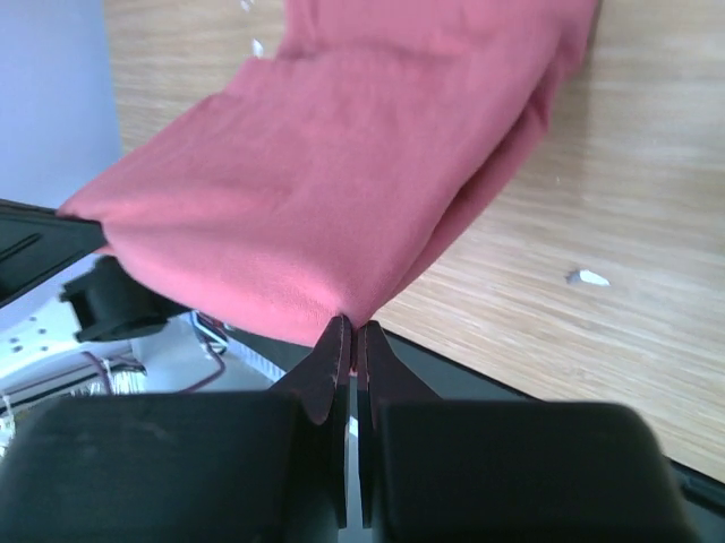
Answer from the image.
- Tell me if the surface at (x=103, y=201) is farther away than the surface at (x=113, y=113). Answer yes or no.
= No.
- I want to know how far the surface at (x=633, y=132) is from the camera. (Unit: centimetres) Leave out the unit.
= 23.0
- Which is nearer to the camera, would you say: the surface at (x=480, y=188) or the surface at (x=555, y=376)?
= surface at (x=480, y=188)
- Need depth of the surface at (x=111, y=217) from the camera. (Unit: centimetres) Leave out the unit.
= 26.8
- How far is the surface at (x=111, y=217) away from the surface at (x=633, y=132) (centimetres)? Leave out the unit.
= 30.0
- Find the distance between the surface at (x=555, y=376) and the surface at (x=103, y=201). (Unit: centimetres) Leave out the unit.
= 30.8
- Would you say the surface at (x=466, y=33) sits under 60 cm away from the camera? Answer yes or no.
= Yes.
